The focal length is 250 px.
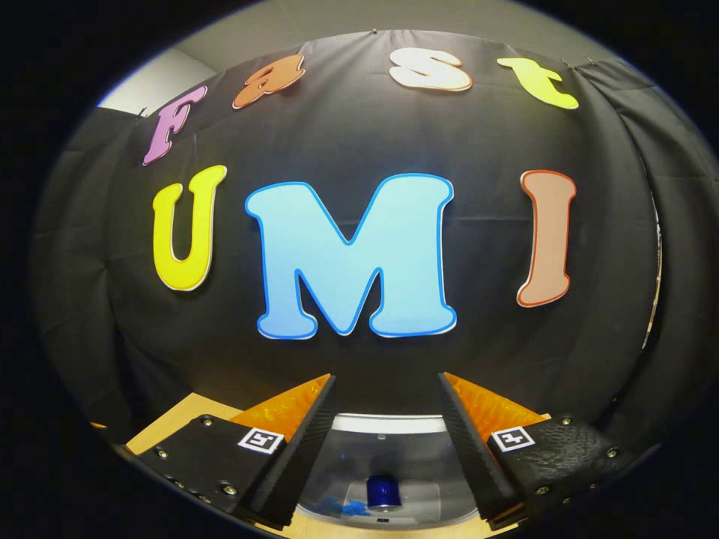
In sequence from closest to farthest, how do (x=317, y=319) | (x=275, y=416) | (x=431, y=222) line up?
(x=275, y=416) → (x=431, y=222) → (x=317, y=319)

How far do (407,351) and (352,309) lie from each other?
134mm

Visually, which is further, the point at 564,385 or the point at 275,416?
the point at 564,385

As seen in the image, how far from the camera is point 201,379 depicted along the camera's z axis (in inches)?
19.86

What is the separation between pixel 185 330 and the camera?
46.6 cm

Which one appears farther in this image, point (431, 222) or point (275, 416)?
point (431, 222)

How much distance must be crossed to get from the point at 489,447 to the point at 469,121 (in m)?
0.51

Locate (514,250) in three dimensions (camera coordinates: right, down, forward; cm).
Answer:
(26.8, -4.0, 35.2)

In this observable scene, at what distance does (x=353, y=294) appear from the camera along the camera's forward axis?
1.227ft

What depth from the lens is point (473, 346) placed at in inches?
15.43

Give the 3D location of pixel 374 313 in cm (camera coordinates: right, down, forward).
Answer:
(2.4, 7.9, 37.6)

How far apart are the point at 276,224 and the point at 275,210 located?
0.03m

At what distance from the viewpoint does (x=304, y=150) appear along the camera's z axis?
381 millimetres

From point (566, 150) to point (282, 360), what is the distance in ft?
2.59

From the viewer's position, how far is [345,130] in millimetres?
370

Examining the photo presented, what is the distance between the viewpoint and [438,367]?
15.77 inches

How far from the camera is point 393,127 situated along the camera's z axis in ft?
1.17

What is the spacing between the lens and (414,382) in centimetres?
41.1

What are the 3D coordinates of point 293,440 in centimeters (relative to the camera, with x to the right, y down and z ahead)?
(-2.9, 7.6, 6.9)

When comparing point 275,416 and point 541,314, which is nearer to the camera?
point 275,416

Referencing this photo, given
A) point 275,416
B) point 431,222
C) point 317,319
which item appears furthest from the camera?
point 317,319

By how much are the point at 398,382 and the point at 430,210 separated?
35.9 centimetres

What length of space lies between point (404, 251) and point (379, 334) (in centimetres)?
16.0
